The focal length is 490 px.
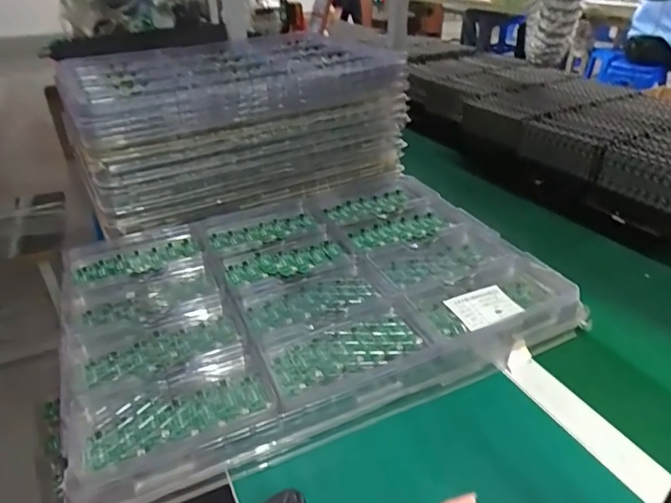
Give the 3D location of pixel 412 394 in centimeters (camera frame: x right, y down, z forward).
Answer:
(7.6, 14.2, 49.0)

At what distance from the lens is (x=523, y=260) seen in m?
0.63

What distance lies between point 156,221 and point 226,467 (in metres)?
0.46

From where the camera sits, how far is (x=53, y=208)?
1.53 meters

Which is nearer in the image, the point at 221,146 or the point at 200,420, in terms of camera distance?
the point at 200,420

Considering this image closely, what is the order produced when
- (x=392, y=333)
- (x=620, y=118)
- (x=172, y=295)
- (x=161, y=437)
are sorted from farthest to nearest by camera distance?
(x=620, y=118), (x=172, y=295), (x=392, y=333), (x=161, y=437)

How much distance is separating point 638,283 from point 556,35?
1.708ft

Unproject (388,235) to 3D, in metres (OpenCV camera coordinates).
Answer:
(0.077, -0.023, 0.717)

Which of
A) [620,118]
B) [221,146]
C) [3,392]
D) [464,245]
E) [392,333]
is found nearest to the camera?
[392,333]

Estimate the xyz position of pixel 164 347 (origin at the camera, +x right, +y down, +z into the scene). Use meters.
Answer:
(-0.187, 0.106, 0.540)

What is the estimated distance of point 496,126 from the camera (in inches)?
39.36

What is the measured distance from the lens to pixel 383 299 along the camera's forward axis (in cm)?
58.7

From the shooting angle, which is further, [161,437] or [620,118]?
[620,118]

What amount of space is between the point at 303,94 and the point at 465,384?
52.6cm

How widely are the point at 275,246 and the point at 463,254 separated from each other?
0.26m

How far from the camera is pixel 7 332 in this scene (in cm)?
166.8

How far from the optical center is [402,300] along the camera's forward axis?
58.8 cm

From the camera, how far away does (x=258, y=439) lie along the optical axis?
443 millimetres

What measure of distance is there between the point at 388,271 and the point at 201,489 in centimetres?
33.9

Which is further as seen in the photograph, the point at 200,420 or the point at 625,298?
the point at 625,298

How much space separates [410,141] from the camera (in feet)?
3.65

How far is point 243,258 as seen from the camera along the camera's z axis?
66.7 centimetres

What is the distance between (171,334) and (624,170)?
28.51 inches
